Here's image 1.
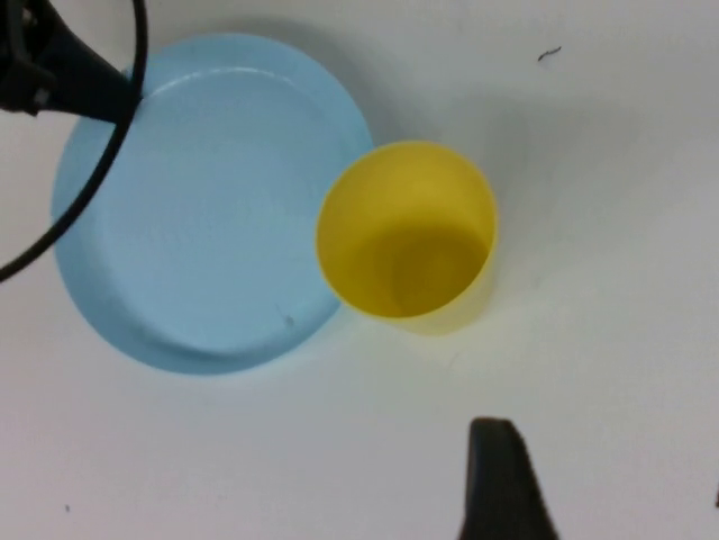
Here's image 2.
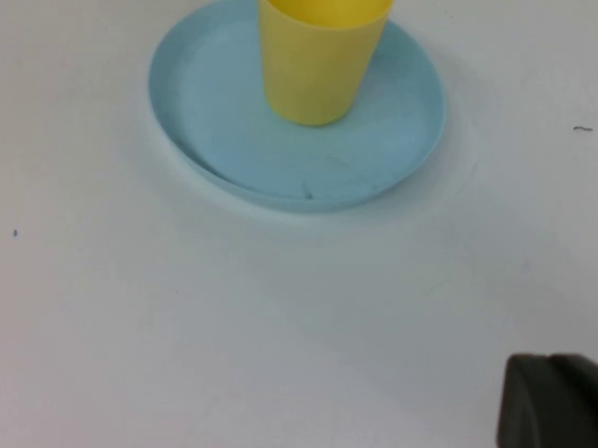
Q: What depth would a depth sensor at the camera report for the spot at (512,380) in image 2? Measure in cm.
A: 10.9 cm
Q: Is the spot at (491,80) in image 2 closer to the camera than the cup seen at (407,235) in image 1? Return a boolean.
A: False
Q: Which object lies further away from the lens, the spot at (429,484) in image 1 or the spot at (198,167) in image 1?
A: The spot at (198,167) in image 1
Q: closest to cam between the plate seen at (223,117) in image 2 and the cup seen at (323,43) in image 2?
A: The cup
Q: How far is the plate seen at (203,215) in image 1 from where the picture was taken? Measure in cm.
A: 40.7 cm
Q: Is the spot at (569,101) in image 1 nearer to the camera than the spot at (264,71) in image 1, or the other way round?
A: The spot at (569,101) in image 1
